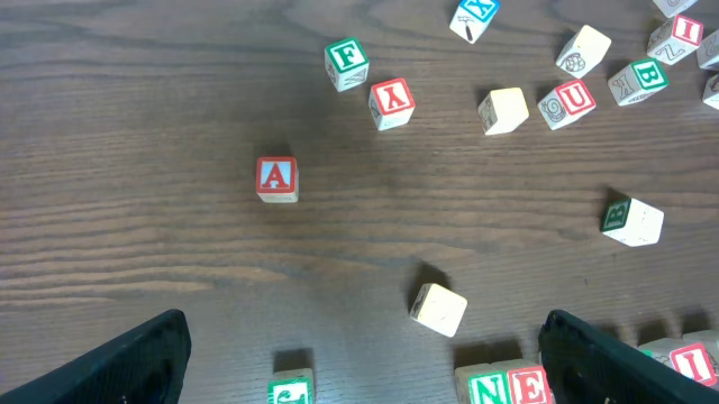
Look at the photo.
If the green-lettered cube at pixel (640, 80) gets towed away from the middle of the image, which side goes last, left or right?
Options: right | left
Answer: left
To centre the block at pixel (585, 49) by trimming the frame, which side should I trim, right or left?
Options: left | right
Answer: left
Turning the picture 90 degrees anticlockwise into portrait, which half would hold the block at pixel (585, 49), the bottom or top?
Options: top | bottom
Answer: top
